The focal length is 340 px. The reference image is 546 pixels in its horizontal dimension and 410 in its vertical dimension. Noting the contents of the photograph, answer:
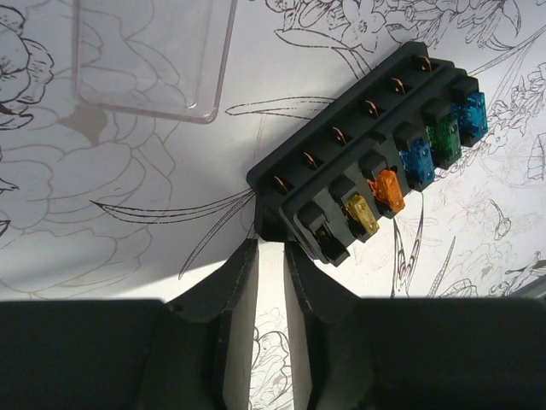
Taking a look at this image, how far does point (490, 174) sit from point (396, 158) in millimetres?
132

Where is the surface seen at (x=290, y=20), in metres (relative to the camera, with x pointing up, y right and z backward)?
(0.066, 0.006, -0.117)

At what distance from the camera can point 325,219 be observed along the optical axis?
0.12 metres

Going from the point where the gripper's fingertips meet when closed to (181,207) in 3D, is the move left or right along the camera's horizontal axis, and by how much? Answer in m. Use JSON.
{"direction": "left", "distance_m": 0.029}

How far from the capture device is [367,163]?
122 mm

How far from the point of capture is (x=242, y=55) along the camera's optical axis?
0.378 ft

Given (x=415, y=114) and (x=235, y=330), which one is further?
(x=415, y=114)

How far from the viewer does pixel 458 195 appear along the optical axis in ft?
0.70

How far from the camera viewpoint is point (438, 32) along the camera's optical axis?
0.489ft

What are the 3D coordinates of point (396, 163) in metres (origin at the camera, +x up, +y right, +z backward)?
(0.017, 0.048, -0.130)

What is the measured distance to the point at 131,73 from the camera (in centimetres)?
10.2

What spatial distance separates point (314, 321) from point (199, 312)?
3.6cm

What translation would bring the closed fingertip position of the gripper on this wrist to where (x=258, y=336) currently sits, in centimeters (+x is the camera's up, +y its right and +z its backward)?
(-5.3, -0.2, -3.3)

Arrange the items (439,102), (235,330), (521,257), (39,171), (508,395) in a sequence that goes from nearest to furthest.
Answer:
1. (508,395)
2. (235,330)
3. (39,171)
4. (439,102)
5. (521,257)

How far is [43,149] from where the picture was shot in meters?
0.10

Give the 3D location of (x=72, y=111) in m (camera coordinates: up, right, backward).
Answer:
(0.029, -0.061, -0.100)

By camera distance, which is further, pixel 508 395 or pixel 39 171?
pixel 39 171

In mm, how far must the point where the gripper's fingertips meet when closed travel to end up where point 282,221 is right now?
25

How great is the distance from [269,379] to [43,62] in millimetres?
195

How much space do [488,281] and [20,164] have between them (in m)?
0.34

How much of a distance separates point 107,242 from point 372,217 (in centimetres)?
9.9

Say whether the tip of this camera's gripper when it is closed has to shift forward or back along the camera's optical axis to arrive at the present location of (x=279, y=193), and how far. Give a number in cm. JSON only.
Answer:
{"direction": "back", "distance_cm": 2.3}

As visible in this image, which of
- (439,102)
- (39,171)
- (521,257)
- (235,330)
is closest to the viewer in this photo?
(235,330)

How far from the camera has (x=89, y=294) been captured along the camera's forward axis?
0.418 ft

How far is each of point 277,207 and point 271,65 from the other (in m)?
0.05

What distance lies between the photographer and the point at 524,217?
271 millimetres

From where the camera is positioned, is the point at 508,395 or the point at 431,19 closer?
the point at 508,395
